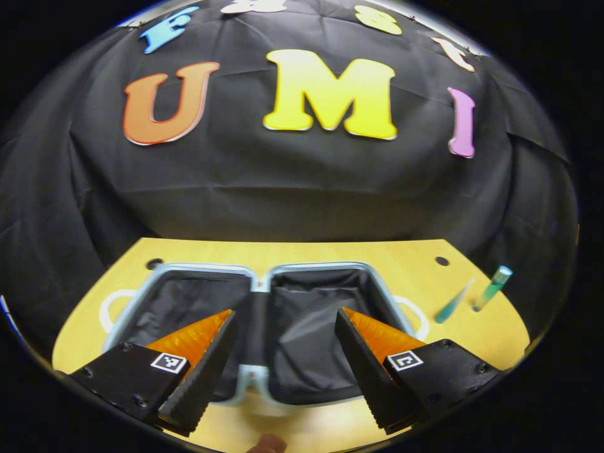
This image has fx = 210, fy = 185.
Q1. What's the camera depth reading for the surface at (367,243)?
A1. 59.0 cm

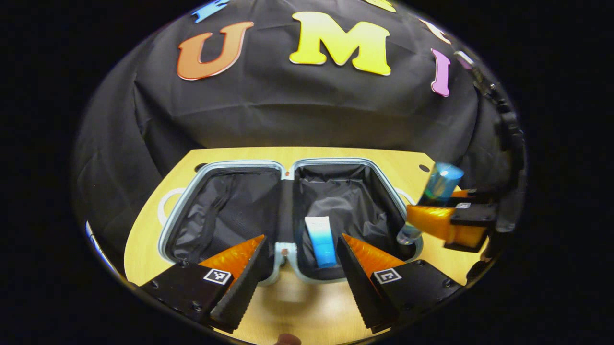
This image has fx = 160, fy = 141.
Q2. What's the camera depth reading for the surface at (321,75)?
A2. 37.4 cm

